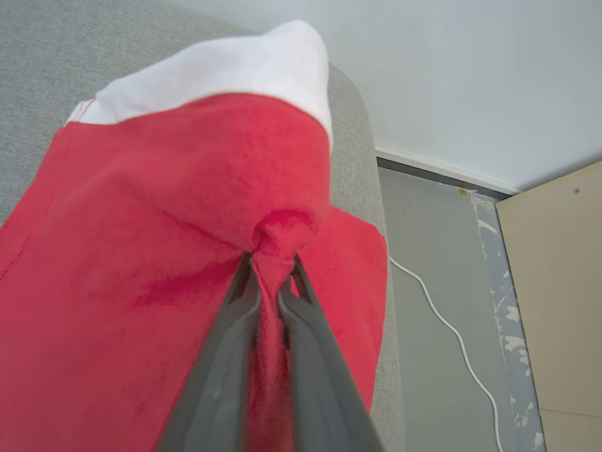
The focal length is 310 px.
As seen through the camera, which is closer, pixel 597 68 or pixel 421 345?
pixel 597 68

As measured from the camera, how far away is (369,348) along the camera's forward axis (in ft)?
0.766

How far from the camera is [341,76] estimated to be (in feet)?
1.253

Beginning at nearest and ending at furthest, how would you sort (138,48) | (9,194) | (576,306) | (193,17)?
(9,194) → (138,48) → (193,17) → (576,306)

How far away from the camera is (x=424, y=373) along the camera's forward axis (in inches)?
28.41

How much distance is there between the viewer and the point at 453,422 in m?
0.707

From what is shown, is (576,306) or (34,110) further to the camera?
(576,306)

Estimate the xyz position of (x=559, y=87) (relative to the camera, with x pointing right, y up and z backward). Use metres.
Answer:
(0.484, 0.260, -0.586)

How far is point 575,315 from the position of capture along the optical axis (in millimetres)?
797

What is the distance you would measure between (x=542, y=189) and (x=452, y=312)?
0.461 meters

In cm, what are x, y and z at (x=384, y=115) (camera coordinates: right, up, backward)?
(17.2, 23.1, -64.8)

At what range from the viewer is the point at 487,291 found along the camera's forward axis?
89.1cm

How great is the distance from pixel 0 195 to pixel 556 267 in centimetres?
111.5

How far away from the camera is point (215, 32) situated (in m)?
0.295

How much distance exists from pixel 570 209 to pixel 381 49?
0.726 meters

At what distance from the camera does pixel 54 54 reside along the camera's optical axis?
0.207 metres

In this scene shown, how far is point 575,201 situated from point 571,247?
12.4cm

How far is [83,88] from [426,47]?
0.498m

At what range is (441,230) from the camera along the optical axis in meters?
0.899

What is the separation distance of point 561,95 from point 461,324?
55.5cm

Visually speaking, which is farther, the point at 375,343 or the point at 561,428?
the point at 561,428

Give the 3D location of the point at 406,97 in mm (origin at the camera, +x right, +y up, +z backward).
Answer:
(203, 248, -601)

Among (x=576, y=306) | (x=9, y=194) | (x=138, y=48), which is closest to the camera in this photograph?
(x=9, y=194)
